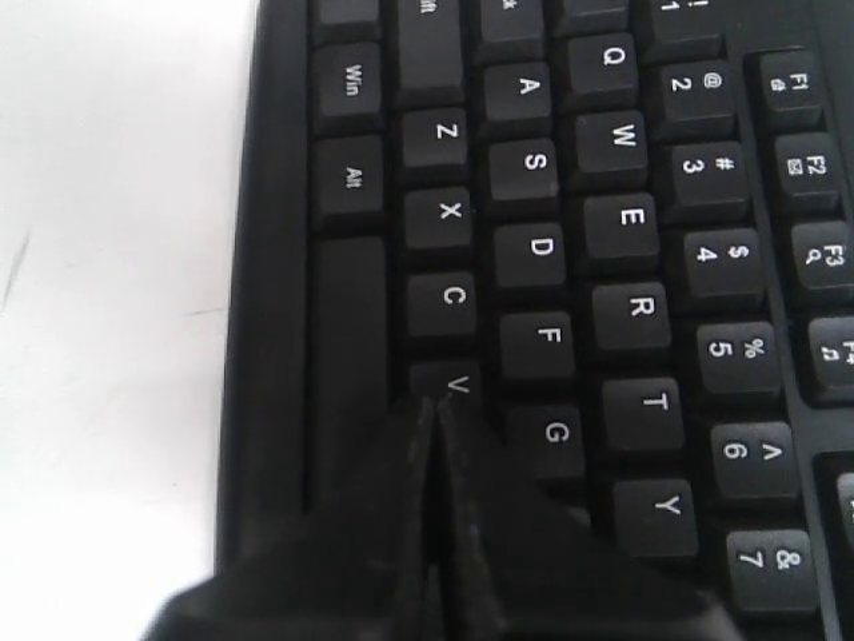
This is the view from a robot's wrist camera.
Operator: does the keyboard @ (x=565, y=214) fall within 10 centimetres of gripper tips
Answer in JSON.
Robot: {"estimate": true}
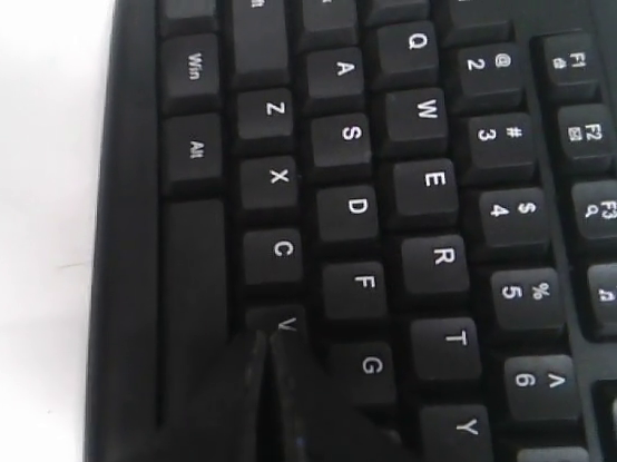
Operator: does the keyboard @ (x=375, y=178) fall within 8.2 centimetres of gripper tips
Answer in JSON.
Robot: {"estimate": true}
